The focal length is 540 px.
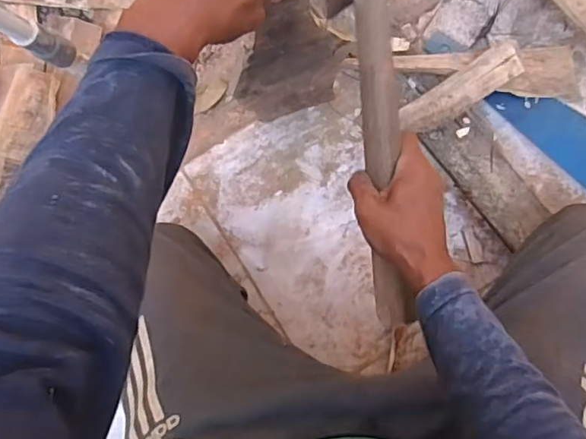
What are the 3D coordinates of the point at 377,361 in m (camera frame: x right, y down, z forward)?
(0.123, 0.200, 0.778)

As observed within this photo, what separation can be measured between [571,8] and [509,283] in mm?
378

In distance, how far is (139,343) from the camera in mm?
618

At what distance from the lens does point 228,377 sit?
589mm

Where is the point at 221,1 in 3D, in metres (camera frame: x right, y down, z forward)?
(-0.045, -0.143, 0.352)

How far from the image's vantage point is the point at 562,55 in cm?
71.6

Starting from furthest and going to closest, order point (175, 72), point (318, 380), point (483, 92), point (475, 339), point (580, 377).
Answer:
1. point (483, 92)
2. point (318, 380)
3. point (580, 377)
4. point (475, 339)
5. point (175, 72)

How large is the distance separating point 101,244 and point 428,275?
9.29 inches

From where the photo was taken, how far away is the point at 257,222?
80.4cm

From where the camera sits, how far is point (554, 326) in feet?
1.729

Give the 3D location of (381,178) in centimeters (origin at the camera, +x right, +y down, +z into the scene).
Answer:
(7.8, -3.6, 45.7)

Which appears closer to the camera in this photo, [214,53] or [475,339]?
[475,339]

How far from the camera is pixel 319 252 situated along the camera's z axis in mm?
794

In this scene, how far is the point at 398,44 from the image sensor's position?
734mm

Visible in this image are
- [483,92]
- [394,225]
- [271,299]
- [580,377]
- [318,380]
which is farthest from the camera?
[271,299]

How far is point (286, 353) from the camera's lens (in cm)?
59.9

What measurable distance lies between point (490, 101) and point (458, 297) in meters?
0.452

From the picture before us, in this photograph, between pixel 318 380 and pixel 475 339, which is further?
pixel 318 380

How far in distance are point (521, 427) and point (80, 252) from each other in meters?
0.302

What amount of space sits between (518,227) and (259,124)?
1.299 ft

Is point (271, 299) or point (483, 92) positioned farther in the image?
point (271, 299)

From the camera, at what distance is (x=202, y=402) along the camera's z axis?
57.3cm

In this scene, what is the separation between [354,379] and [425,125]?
0.341 metres
